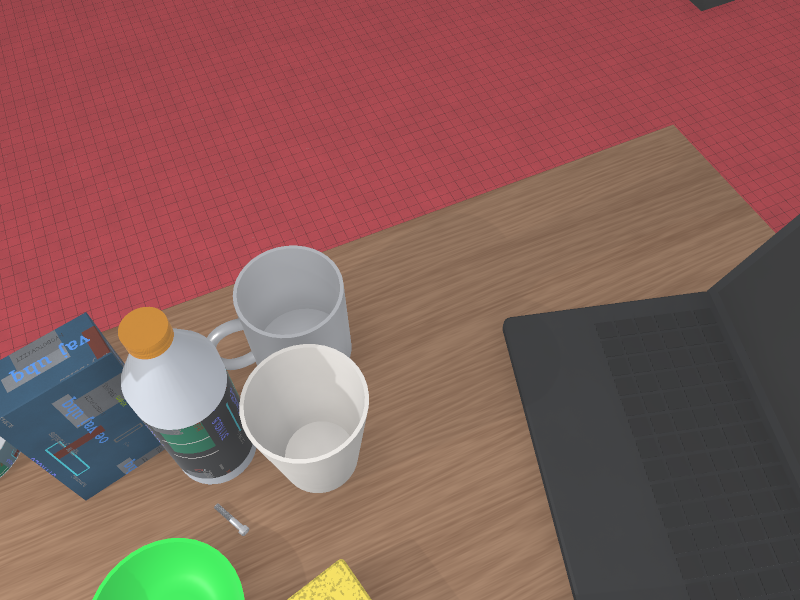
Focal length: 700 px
> I'd like to know how much farther the bolt at (x=232, y=520) is than the bottle at (x=184, y=396) from where the camera is.
10.0 cm
> what is distance between the box at (x=73, y=409) and the spot at (x=739, y=584)
49.7 cm
> which is deeper the mug at (x=287, y=305) or the spot at (x=190, y=166)
the spot at (x=190, y=166)
> Which of the spot at (x=125, y=482) and the box at (x=73, y=409) is at the front, depth-wise?
the box at (x=73, y=409)
> Which has the larger distance to the camera, the spot at (x=484, y=173) or the spot at (x=533, y=557)?
the spot at (x=484, y=173)
> Is the spot at (x=648, y=487) less than 110 cm away from where the picture was taken?
yes
> What's the distance from my viewpoint to the spot at (x=653, y=447)?
57.6 cm
